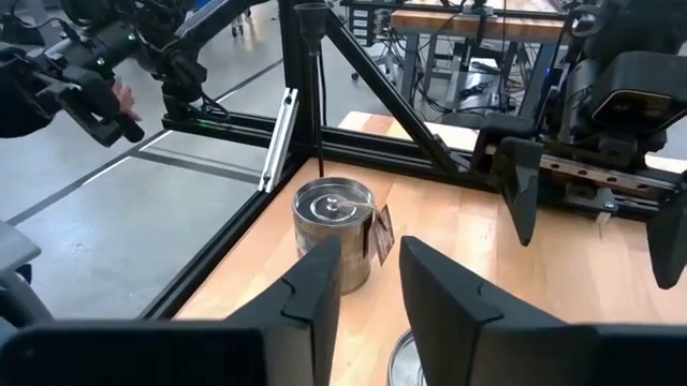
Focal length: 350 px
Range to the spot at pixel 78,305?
Close to 1291 mm.

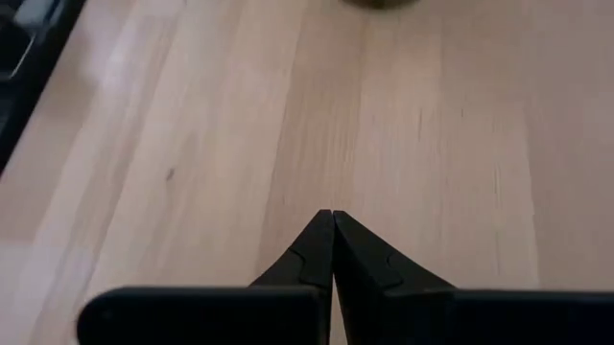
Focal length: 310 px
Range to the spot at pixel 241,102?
Close to 205 mm.

